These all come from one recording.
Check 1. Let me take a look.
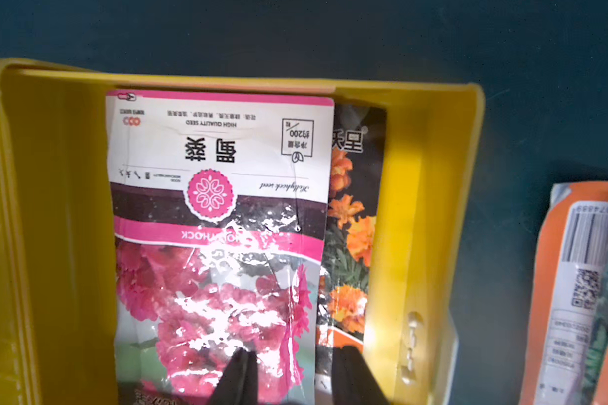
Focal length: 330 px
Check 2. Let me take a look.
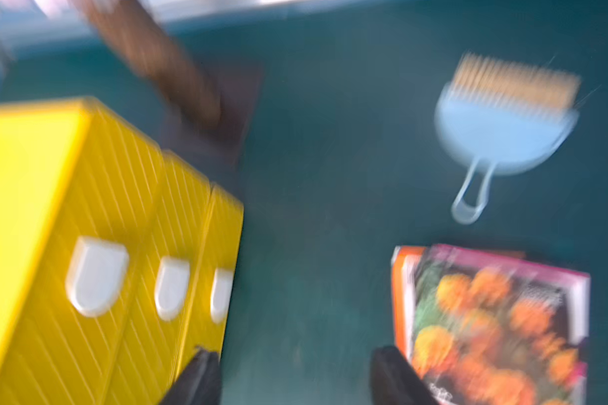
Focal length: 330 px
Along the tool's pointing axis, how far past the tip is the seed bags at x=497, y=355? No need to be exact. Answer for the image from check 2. 120 millimeters
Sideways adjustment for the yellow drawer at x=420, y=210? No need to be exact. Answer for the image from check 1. 53 millimeters to the right
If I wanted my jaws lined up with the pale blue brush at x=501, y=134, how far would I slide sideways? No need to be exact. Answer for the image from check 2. 212 millimeters to the right
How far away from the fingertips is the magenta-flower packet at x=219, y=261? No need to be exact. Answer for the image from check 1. 74 millimeters
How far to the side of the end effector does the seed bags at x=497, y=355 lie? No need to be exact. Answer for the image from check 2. 160 millimeters to the right
